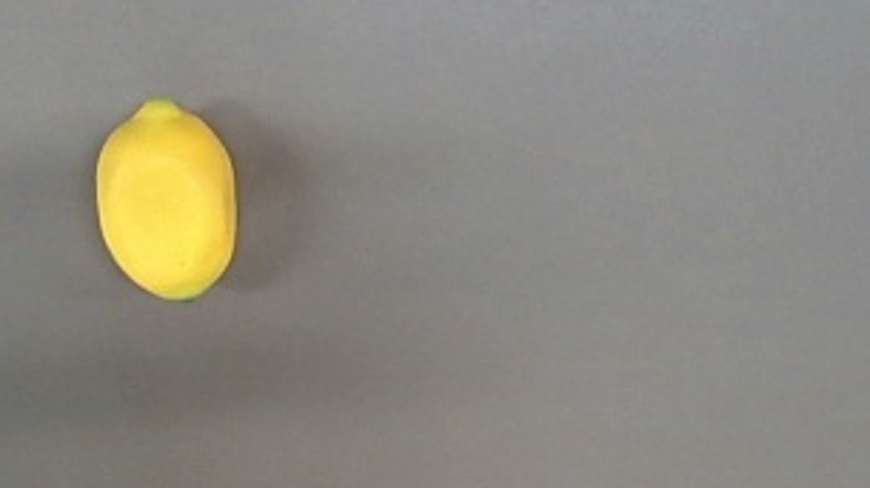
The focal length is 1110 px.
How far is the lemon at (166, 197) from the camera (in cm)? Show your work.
Actual size ≈ 9.1 cm
Edge pixels: (166, 98), (166, 301)
Apparent size = 301 - 98 = 203 px
Depth = focal length * actual size / apparent size = 1110 * 9.1 / 203 = 49.8 cm
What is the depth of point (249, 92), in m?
0.521
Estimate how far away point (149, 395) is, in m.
0.560
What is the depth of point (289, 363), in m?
0.554
